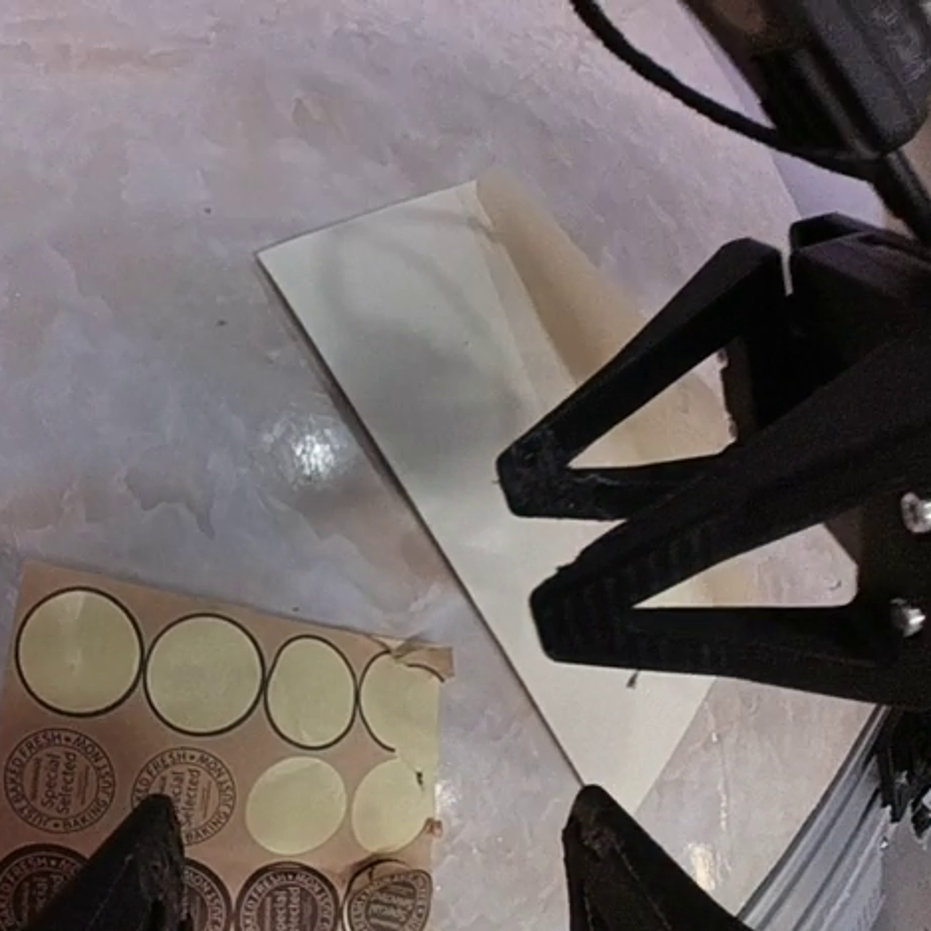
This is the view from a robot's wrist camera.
Relative to the gripper, the dark sticker located at (x=60, y=779) is on the left.
The gap from the gripper tips to the paper located at (x=308, y=818) is around 7.1 cm.
The along-axis distance from the fingertips to the dark sticker located at (x=60, y=779) works out to 2.6 cm.
